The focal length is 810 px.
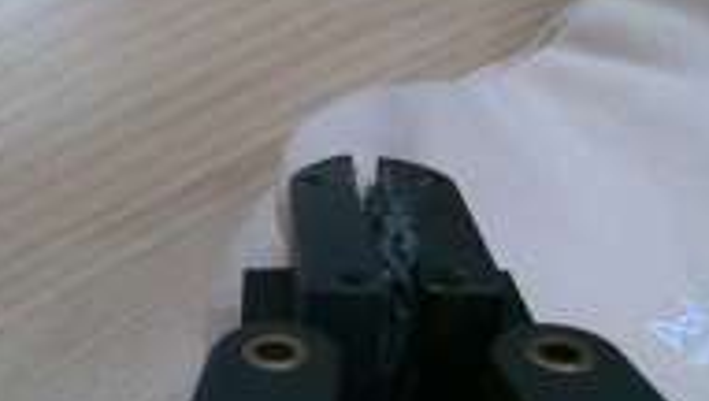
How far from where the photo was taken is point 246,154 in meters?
0.17

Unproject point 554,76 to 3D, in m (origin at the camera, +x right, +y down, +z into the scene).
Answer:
(0.040, -0.025, 0.168)

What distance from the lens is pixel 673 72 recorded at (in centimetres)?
16.7

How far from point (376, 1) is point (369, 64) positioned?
0.02 metres

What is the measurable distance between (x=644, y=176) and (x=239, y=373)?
0.10 m

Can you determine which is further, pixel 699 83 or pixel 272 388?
pixel 699 83

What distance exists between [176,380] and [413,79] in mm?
88

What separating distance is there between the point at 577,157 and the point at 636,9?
0.130ft

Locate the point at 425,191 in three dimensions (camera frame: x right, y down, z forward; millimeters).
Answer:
(8, -1, 100)

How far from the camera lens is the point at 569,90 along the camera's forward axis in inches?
6.53

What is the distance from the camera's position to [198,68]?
0.18m

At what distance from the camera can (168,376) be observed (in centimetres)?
13.7

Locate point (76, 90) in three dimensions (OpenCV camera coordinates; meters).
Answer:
(-0.060, -0.024, 0.169)

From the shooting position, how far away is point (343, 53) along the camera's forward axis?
18.6 centimetres

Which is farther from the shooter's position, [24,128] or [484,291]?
[24,128]

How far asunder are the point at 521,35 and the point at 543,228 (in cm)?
7.5

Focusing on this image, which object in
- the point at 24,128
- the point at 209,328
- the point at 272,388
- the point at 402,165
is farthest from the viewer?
the point at 24,128

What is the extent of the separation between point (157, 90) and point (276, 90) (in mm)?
26

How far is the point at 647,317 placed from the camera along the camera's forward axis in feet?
0.42

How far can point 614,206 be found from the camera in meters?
0.15

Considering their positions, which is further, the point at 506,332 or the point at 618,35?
the point at 618,35

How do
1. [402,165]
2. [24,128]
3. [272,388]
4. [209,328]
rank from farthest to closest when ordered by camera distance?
[24,128], [209,328], [402,165], [272,388]

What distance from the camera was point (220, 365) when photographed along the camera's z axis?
0.07 m
